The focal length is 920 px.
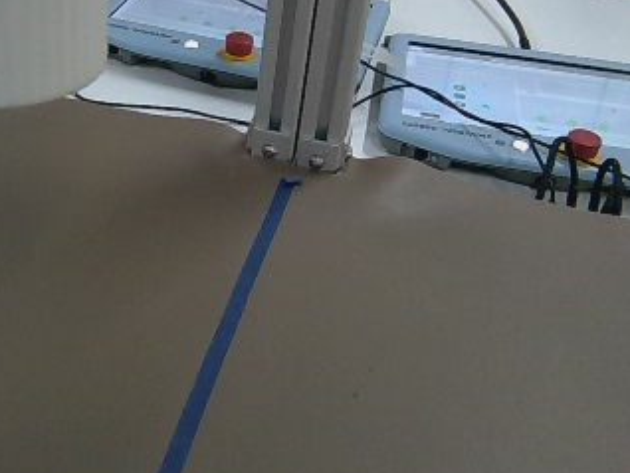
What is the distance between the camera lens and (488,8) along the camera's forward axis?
3.739ft

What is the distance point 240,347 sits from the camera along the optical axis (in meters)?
0.490

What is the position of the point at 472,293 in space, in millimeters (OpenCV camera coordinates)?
(90, 32, 550)

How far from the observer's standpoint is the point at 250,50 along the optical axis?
89.6 centimetres

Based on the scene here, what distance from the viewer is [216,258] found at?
1.783 feet

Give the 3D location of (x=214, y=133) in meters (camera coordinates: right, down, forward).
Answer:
(-0.071, -0.073, 0.645)

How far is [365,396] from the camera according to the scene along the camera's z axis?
1.562 feet

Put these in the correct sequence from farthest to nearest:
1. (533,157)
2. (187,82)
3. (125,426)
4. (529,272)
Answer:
1. (187,82)
2. (533,157)
3. (529,272)
4. (125,426)

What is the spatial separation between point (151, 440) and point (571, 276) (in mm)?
279

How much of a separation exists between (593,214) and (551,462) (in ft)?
0.725

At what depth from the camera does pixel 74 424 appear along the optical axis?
43.5cm

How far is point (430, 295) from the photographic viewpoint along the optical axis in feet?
1.782

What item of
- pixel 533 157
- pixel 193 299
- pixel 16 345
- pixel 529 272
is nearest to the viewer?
pixel 16 345

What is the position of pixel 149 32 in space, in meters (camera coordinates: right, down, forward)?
(-0.171, -0.212, 0.927)

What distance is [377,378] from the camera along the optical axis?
1.598 ft

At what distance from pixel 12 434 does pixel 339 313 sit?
188mm

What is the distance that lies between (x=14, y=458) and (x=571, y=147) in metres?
0.560

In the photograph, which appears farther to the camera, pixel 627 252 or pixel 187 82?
pixel 187 82

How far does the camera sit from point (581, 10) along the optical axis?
1.173m

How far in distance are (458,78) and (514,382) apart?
492mm

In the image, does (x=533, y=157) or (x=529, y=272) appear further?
(x=533, y=157)

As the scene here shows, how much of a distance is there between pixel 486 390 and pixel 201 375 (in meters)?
0.146

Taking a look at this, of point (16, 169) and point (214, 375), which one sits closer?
point (214, 375)
